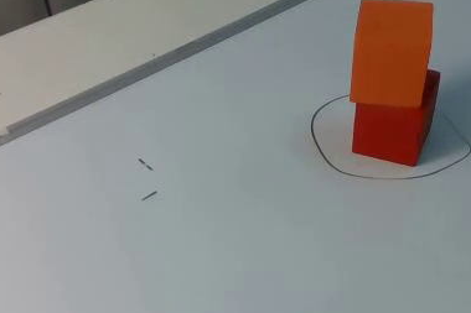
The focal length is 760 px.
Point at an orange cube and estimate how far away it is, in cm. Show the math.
Pixel: (392, 51)
Endpoints: (387, 104), (396, 0)
Span in pixels = √((396 - 387)² + (104 - 0)²) = 104 px
True span ≈ 6.9 cm
Distance from the camera = focal length · true span / span in pixels = 760 · 6.9 / 104 = 50.4 cm
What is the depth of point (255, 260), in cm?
50.7
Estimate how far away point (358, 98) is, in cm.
52.2
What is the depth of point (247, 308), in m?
0.481
